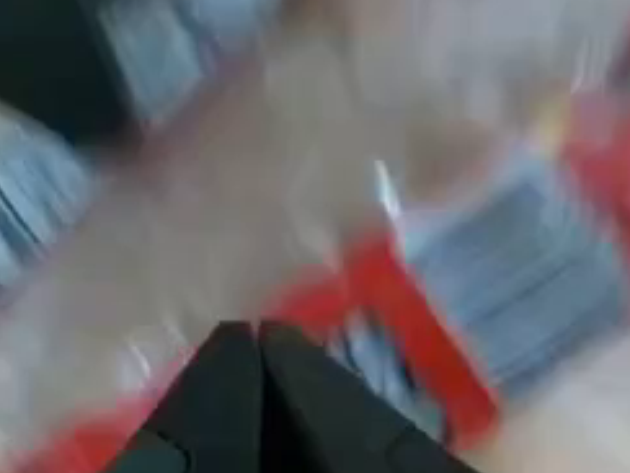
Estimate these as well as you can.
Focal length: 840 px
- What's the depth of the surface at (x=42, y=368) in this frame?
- The depth is 6.3 inches.
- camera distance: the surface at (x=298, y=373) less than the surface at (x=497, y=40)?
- yes
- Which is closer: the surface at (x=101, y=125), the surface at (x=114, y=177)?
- The surface at (x=101, y=125).
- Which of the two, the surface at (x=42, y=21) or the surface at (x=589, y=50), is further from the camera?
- The surface at (x=589, y=50) is further.
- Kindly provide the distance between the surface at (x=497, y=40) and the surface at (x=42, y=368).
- Around 4.3 inches, point to point.
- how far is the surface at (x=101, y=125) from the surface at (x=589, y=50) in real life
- ~3.6 inches
